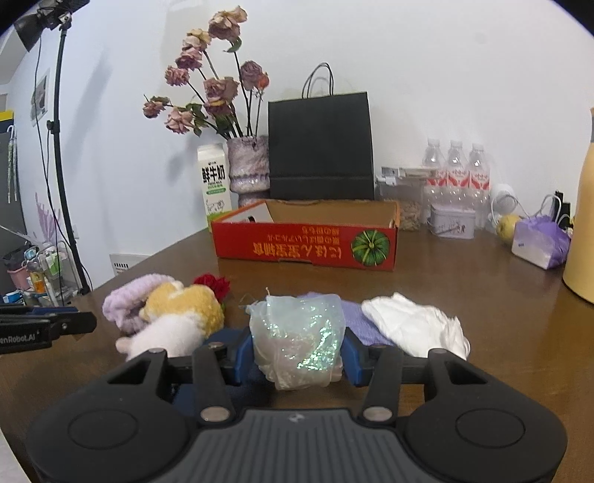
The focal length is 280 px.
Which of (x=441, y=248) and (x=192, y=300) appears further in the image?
(x=441, y=248)

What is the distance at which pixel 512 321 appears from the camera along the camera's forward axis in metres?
0.255

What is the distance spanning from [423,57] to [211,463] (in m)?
0.827

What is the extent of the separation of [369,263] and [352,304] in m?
0.129

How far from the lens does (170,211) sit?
94.3 centimetres

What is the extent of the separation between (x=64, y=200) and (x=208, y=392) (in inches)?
37.01

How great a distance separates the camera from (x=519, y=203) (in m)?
0.505

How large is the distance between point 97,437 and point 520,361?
1.023 feet

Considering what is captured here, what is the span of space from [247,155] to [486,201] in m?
0.622

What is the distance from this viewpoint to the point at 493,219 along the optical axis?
559mm

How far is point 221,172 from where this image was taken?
26.04 inches

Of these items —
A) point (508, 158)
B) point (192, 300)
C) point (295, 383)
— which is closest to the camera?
point (295, 383)

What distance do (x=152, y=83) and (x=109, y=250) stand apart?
82.5 cm

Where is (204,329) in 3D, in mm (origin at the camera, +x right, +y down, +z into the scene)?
(-88, 57, 243)

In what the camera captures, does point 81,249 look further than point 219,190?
Yes

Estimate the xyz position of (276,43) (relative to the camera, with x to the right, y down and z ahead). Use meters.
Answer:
(-0.062, -0.652, 0.604)

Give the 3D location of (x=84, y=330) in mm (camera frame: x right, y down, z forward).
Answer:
(-176, 51, 172)

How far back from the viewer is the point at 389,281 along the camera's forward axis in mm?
380

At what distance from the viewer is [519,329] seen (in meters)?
0.239

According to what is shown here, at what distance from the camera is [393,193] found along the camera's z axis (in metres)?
0.588

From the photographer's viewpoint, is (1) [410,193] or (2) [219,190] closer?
(1) [410,193]

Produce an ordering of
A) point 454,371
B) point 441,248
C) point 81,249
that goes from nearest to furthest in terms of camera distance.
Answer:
point 454,371 < point 441,248 < point 81,249

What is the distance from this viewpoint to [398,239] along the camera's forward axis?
55.3 cm
